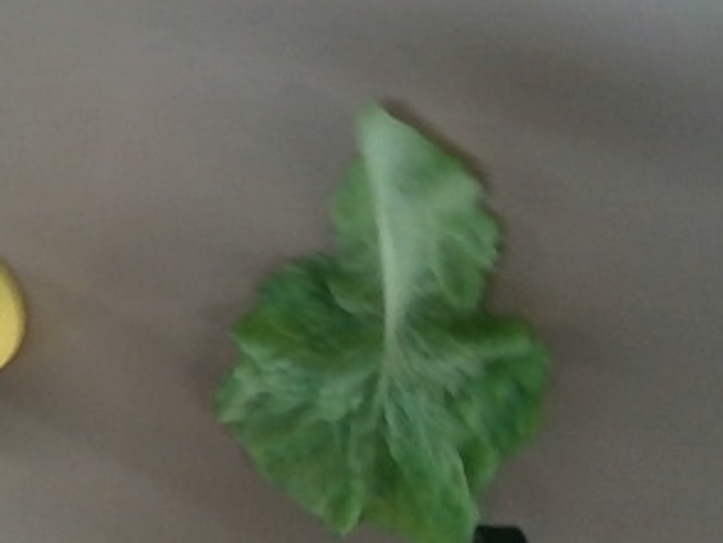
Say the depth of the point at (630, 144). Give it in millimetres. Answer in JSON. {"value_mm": 323}
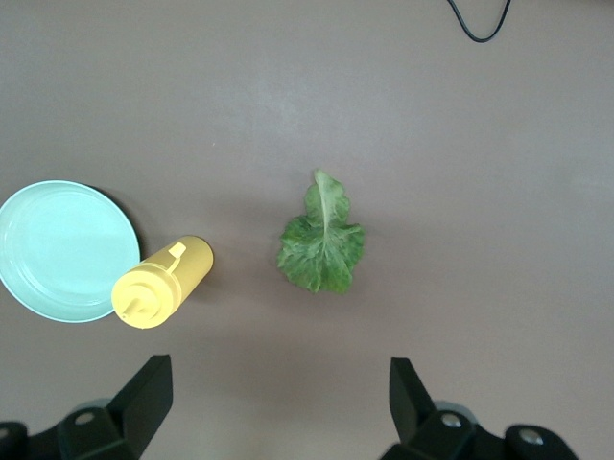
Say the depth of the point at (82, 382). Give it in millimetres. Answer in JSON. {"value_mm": 564}
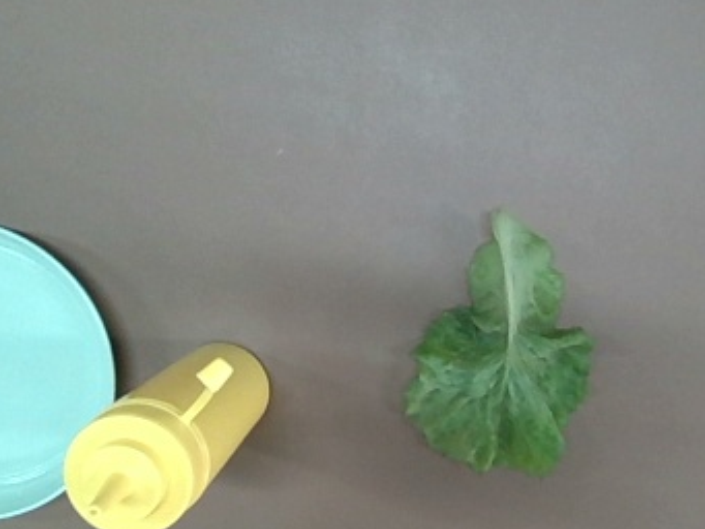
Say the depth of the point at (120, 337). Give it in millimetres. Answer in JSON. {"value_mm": 548}
